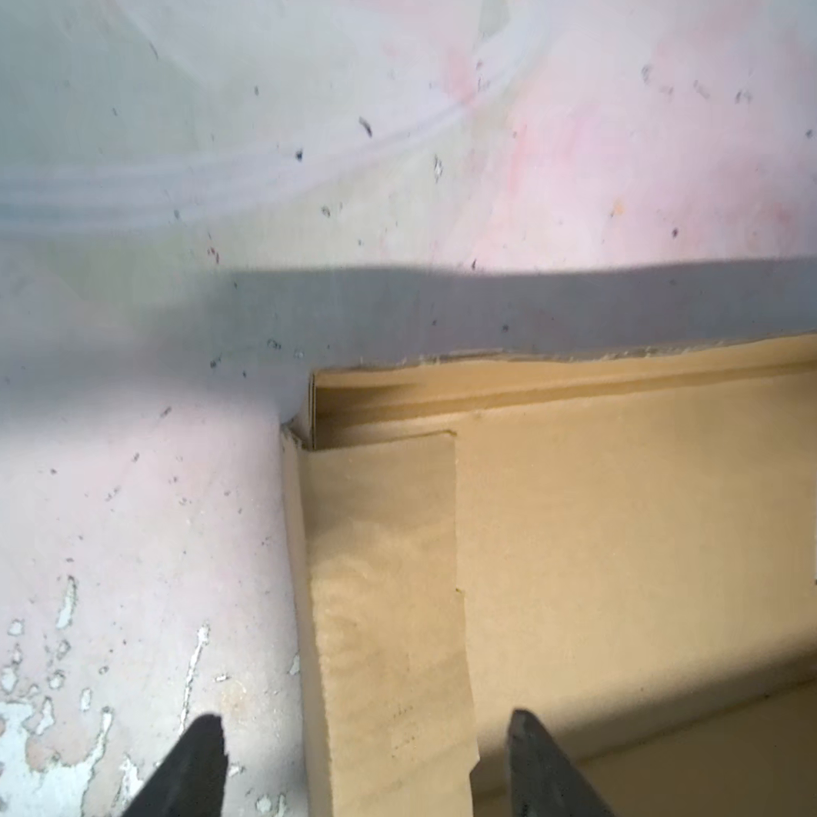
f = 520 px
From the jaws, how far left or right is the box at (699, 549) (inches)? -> Right: 6.3 in
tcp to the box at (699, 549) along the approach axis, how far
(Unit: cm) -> 13.2 cm
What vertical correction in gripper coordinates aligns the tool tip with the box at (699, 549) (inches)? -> Down: 2.8 in
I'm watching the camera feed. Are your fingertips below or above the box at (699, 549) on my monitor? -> Below
